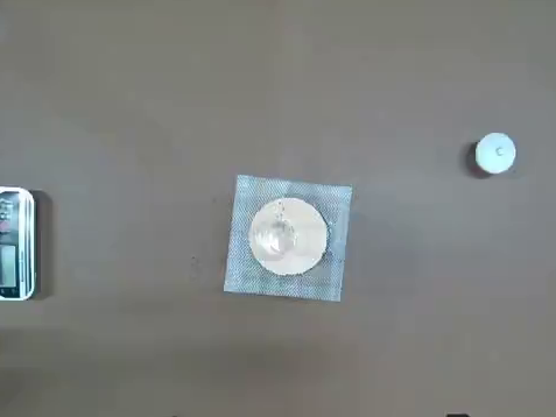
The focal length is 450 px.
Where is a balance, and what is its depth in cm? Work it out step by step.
Location: (2, 264)
Endpoints: (1, 186), (1, 299)
Apparent size = 299 − 186 = 113 px
True size ≈ 14.7 cm
Depth = focal length × true size / apparent size = 450 × 14.7 / 113 = 58.5 cm
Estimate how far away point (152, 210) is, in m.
0.61
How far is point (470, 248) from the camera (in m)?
0.61
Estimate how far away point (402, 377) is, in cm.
61.9
